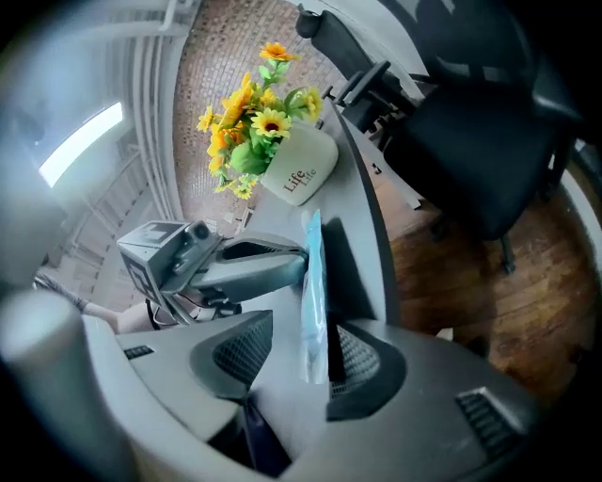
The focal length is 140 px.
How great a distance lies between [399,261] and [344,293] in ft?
2.69

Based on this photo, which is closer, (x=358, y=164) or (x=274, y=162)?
(x=358, y=164)

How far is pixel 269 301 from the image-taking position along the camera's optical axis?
0.23m

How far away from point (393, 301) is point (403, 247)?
840 mm

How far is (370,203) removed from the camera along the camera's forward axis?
0.368 ft

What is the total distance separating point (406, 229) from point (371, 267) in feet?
2.87

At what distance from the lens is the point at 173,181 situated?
222.1 centimetres

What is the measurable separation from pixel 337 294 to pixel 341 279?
0.01 m

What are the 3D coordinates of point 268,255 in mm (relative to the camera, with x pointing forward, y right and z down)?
(123, -27, 14)

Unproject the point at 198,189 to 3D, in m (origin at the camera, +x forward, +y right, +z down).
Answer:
(2.453, -2.066, -1.013)

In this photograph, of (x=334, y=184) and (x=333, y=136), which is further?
(x=333, y=136)

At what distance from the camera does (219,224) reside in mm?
3545

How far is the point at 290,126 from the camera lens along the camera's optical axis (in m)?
0.10

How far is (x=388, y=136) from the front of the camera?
88.8 centimetres

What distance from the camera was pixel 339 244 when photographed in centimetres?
12.9

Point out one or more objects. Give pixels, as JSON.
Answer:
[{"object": "pouch", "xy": [311, 273]}, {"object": "black office chair", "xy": [471, 122]}]

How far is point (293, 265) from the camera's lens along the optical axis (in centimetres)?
11.7

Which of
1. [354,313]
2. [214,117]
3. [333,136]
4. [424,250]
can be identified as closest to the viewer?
[354,313]
